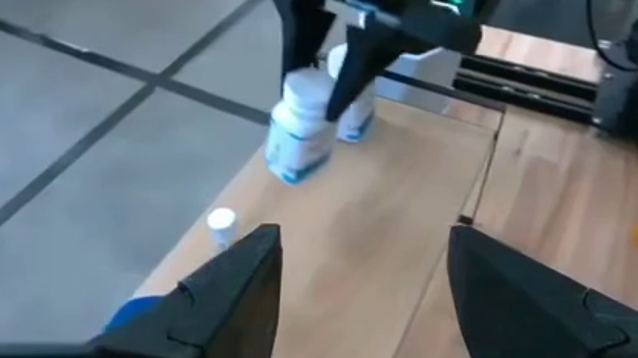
**Question:** Hey, how wide's the white blue-labelled bottle at pixel column 300, row 143?
**Answer:** Probably around 0.052 meters.

**Question:** Measure the white blue-labelled bottle at pixel column 300, row 143 for me, longest side.
**Answer:** around 0.103 meters

**Question:** distance camera the white cap at pixel column 222, row 219
**Answer:** The white cap at pixel column 222, row 219 sits about 0.340 meters away.

**Question:** What is the distance between the camera and the white blue-labelled bottle at pixel column 300, row 143?
**Answer:** It's roughly 0.406 meters from the lens.

**Question:** Between the white cap at pixel column 222, row 219 and the white blue-labelled bottle at pixel column 300, row 143, how far is it?
**Answer:** Straight line: 0.099 meters.

